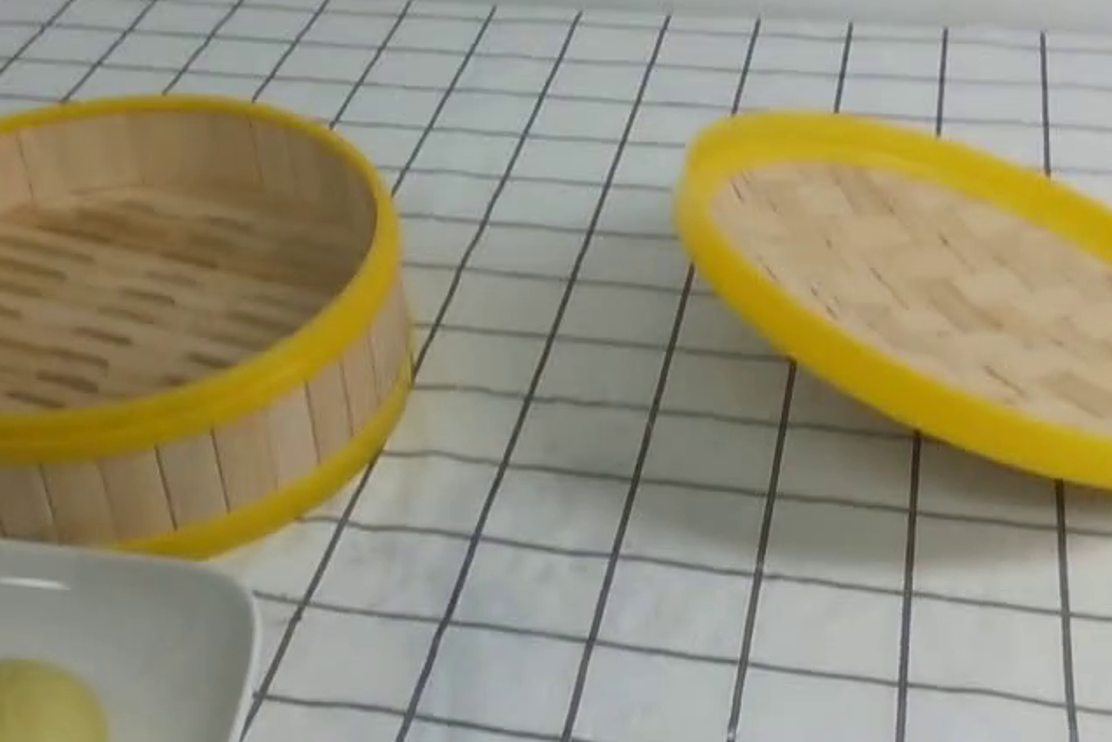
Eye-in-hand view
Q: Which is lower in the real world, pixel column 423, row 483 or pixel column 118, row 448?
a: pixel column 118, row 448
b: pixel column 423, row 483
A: b: pixel column 423, row 483
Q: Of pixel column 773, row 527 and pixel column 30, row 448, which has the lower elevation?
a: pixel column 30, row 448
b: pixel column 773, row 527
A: b: pixel column 773, row 527
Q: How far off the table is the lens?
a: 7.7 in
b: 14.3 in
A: b: 14.3 in
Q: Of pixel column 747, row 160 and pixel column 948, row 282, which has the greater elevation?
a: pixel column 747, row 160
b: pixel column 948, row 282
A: a: pixel column 747, row 160
